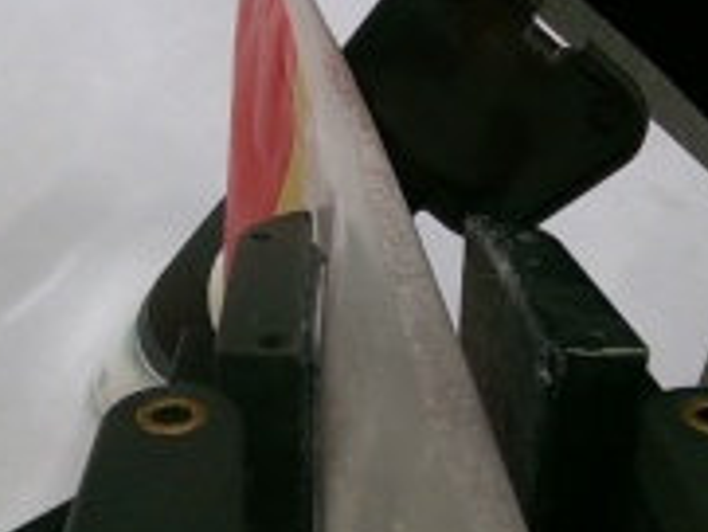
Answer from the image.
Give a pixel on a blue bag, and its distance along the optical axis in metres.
Can't see any blue bag
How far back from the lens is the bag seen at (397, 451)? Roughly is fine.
Roughly 0.08 m
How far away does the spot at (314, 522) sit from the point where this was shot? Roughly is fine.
Roughly 0.08 m
